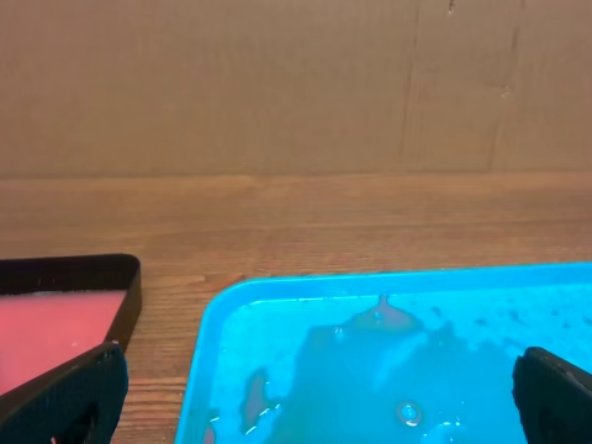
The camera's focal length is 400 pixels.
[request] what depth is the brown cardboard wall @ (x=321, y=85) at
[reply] Approximately 558 mm.
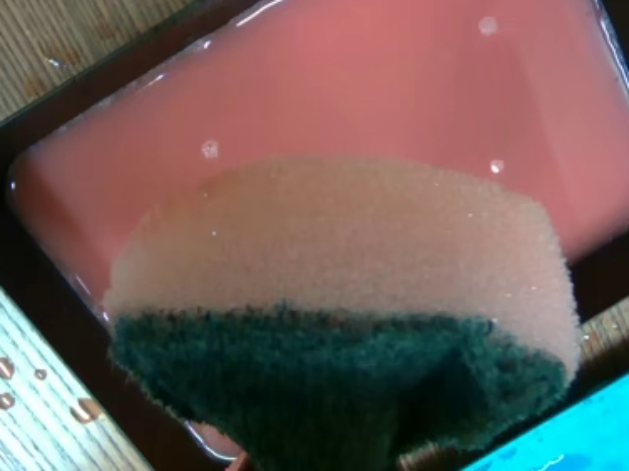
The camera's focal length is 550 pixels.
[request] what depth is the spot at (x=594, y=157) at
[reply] Approximately 247 mm.
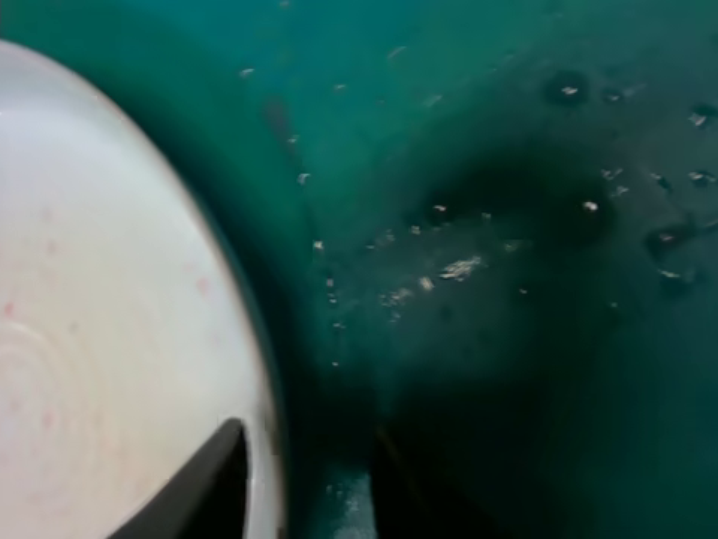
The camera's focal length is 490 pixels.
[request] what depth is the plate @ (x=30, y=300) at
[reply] Approximately 114 mm.
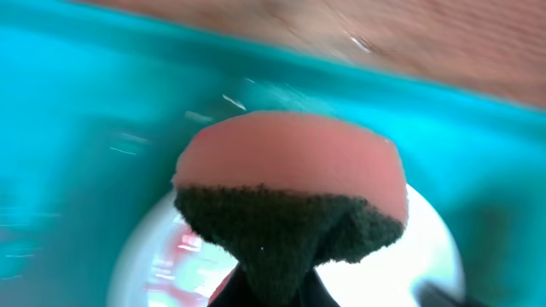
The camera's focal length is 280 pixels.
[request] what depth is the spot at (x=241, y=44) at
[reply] Approximately 144 mm.
